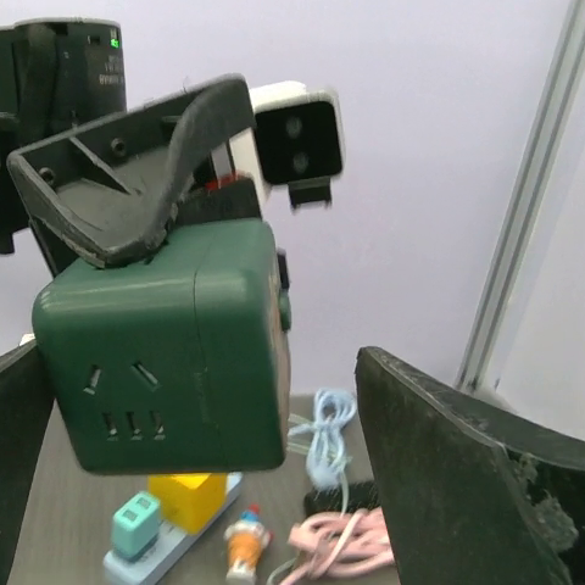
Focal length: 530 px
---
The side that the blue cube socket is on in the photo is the left.
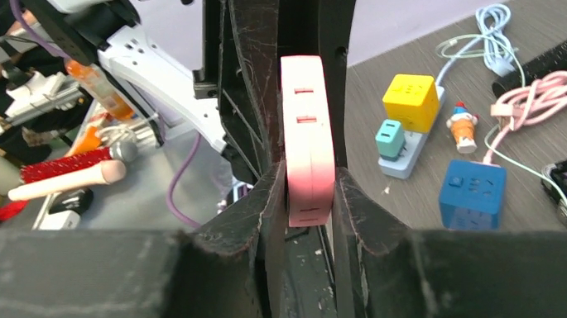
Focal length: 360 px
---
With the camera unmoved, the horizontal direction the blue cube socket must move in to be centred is left.
